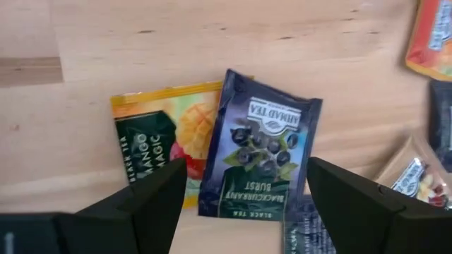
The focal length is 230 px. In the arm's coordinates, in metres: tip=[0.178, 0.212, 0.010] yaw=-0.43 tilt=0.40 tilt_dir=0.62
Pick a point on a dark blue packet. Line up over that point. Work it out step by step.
Dark blue packet: at (257, 152)
Where the gripper would land: (240, 163)
Error right in the image: about 0.009 m
Error up in the image: about 0.006 m
Image right, in the arm's axes = (cos(yaw), sin(yaw)) = (cos(-0.43), sin(-0.43)) = (0.909, -0.417)
Image up, in the arm's axes = (-sin(yaw), cos(yaw)) = (0.417, 0.909)
Move = error right * image right + error up * image up = 0.009 * (0.909, -0.417) + 0.006 * (0.417, 0.909) = (0.011, 0.002) m
Goal = tip + move = (0.178, 0.212) + (0.011, 0.002) = (0.189, 0.214) m
Distance to move = sqrt(0.011^2 + 0.002^2) = 0.011 m
Lined up already (within 0.02 m)? 0.011 < 0.02, so yes
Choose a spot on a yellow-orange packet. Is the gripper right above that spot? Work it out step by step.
Yellow-orange packet: at (152, 148)
Where the gripper would land: (240, 163)
Error right in the image: about -0.047 m
Error up in the image: about 0.009 m
Image right, in the arm's axes = (cos(yaw), sin(yaw)) = (cos(-0.43), sin(-0.43)) = (0.909, -0.417)
Image up, in the arm's axes = (-sin(yaw), cos(yaw)) = (0.417, 0.909)
Move = error right * image right + error up * image up = -0.047 * (0.909, -0.417) + 0.009 * (0.417, 0.909) = (-0.039, 0.028) m
Goal = tip + move = (0.178, 0.212) + (-0.039, 0.028) = (0.139, 0.240) m
Distance to move = sqrt((-0.039)^2 + 0.028^2) = 0.048 m
Lined up (within 0.02 m)? 0.048 >= 0.02, so no
